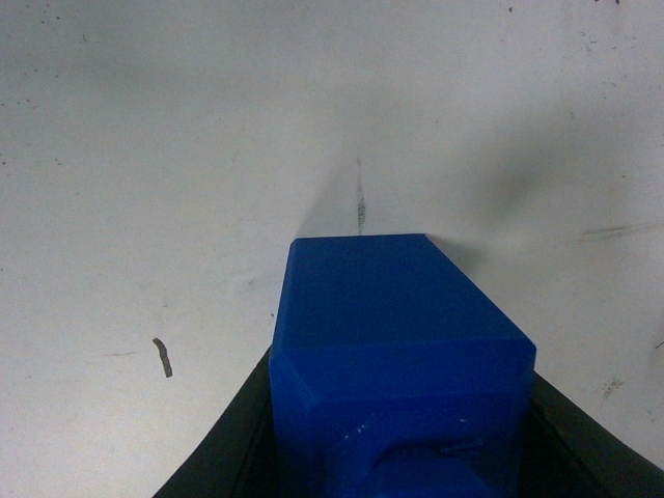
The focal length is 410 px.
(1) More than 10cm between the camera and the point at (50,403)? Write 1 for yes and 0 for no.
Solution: 1
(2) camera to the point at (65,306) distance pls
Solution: 13.1cm.
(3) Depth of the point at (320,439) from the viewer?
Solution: 6.5cm.
